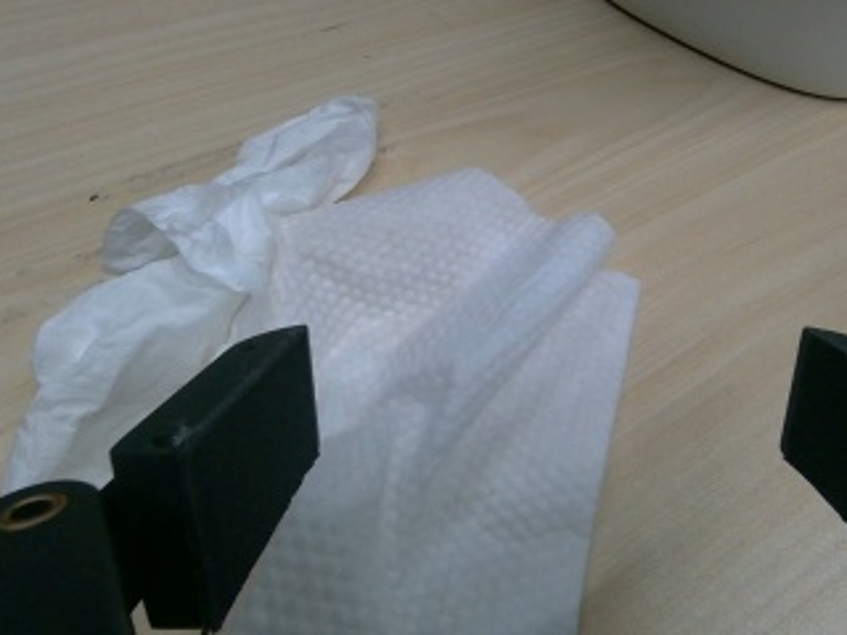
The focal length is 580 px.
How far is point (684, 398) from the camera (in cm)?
15.6
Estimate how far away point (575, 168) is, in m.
0.205
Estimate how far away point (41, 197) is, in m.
0.180
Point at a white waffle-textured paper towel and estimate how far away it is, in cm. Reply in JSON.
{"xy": [464, 308], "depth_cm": 16.5}
